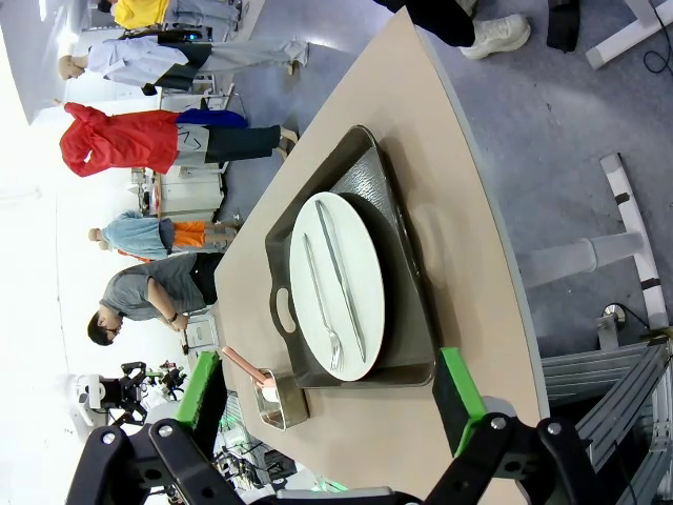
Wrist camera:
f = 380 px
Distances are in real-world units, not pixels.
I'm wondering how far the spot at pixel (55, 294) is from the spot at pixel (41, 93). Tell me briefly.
Close to 2448 millimetres.
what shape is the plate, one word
Round
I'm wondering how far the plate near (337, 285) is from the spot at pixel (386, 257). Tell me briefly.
roughly 110 millimetres
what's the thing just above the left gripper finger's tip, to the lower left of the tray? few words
Small metal container with a handle
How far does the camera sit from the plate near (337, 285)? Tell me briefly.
About 517 millimetres.
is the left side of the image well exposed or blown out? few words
Blown out, very bright
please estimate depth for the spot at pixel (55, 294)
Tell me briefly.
3338 millimetres from the camera.
